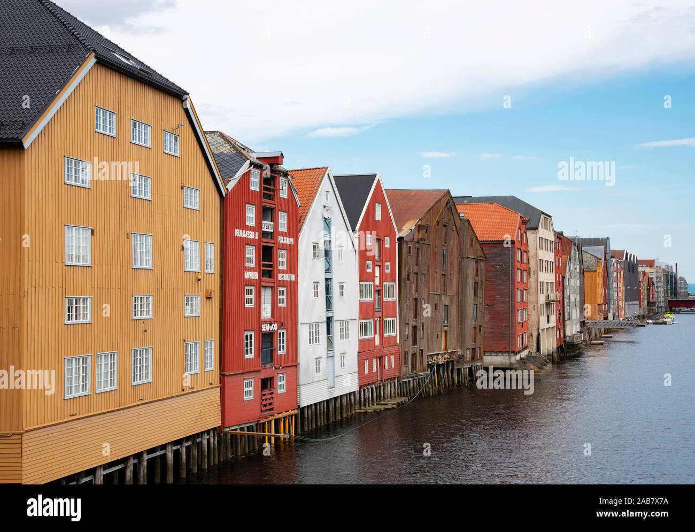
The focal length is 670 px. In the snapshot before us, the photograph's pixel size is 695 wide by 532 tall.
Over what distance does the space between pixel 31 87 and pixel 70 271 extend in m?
7.06

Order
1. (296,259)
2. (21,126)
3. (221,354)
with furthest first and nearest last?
(296,259) → (221,354) → (21,126)

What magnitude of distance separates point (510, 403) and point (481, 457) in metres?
22.6

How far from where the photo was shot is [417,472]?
36781mm

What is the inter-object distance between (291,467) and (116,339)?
13099mm

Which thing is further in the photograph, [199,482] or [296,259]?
[296,259]

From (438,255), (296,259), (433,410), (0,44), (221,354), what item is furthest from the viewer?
(438,255)

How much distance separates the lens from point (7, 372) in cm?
2323

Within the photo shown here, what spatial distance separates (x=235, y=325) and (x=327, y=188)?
49.9ft

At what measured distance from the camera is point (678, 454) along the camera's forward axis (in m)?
41.8

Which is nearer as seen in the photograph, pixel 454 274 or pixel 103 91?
pixel 103 91

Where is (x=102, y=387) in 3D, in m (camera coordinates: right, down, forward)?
(-9.97, 4.96, 27.30)

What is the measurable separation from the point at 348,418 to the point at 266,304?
1464 centimetres

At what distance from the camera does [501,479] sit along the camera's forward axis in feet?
117

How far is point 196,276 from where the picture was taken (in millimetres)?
34938

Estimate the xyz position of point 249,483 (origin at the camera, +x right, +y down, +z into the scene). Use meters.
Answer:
(-4.83, 10.69, 33.06)

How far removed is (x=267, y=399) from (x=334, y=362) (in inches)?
376

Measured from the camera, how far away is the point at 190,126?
3469 cm

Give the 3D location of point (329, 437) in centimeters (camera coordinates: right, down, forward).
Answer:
(-119, 1139, 4472)

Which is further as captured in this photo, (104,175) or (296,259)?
(296,259)

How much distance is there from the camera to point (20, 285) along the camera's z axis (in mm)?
23438

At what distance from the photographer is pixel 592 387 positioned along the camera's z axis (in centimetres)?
7181

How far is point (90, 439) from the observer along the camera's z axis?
26.5 m
